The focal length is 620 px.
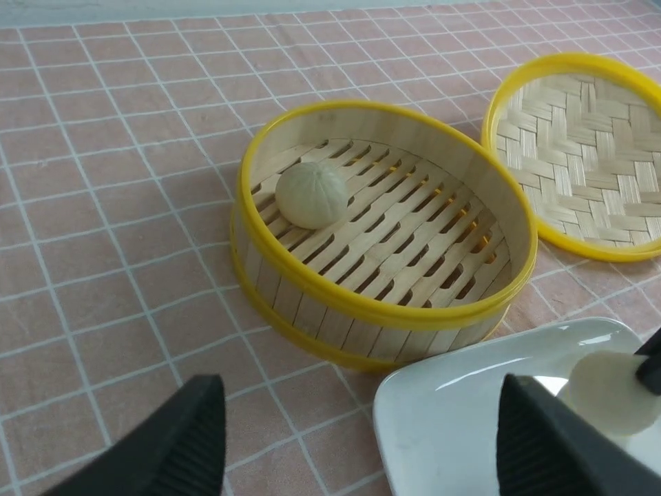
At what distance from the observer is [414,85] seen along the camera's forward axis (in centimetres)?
66.9

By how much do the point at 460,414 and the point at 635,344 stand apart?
0.179 metres

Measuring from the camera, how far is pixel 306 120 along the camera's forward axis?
0.496 meters

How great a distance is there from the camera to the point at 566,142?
24.10 inches

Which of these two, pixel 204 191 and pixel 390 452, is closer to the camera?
pixel 390 452

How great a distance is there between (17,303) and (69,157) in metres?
0.140

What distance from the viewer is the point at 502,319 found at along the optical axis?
47.1 centimetres

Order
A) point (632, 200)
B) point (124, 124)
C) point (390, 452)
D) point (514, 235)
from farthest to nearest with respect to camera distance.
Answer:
point (632, 200) > point (124, 124) > point (514, 235) > point (390, 452)

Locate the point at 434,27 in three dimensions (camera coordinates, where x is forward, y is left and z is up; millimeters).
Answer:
(776, -129, 274)

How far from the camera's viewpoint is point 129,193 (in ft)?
1.528

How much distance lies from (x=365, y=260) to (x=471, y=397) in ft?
0.385

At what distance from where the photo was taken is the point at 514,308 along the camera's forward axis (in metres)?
0.480

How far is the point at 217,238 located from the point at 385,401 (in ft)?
0.564

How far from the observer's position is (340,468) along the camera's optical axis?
1.176ft

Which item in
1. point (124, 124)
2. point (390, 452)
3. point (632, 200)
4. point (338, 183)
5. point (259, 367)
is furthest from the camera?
point (632, 200)

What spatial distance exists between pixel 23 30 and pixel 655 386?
1.906 ft

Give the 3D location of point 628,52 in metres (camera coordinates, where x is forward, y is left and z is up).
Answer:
(0.865, -0.414, 0.271)

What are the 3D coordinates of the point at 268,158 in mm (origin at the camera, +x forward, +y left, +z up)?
(485, 48, 70)

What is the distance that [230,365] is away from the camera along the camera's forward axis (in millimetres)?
387

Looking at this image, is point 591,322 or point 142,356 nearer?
point 142,356

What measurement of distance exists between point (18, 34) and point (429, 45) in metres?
0.436

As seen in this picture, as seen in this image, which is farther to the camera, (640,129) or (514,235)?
(640,129)

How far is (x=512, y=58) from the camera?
0.768 meters
